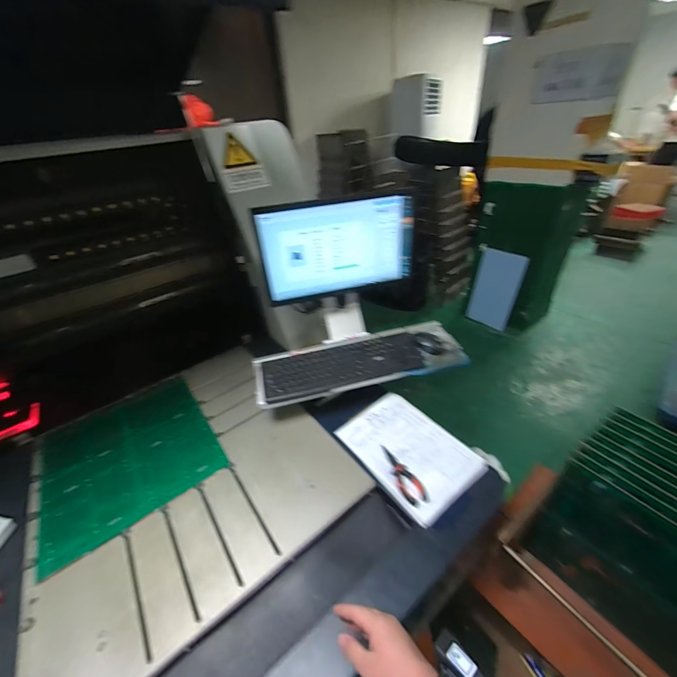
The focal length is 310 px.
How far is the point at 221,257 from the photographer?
135.9cm

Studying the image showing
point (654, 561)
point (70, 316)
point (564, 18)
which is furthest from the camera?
point (564, 18)

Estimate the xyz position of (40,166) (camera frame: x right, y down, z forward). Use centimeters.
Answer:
(-136.3, -78.9, 144.0)

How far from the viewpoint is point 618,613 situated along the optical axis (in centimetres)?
69.8

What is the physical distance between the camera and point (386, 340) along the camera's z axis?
961 millimetres

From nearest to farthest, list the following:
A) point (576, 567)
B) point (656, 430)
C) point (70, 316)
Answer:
point (656, 430), point (576, 567), point (70, 316)

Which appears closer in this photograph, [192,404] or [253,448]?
[253,448]

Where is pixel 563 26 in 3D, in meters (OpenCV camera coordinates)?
(1.185, -1.642, 1.654)

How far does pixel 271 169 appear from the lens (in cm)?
110.4

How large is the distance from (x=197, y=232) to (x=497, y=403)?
182.3 cm

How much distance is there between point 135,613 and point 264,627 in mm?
228

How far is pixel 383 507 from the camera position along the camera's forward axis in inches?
26.74

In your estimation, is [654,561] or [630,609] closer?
[654,561]

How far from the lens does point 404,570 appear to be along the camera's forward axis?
58.6cm

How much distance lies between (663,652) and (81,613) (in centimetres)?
113.8

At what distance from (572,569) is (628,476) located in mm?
312

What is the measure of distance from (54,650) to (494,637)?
1134 mm

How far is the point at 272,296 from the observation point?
871mm

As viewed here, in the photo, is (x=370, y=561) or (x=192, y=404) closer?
(x=370, y=561)

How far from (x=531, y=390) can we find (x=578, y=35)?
207.5 centimetres

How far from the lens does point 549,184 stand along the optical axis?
2077 millimetres

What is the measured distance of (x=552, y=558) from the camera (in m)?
0.801

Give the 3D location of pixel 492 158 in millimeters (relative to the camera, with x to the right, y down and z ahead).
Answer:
(1104, -1297, 2262)
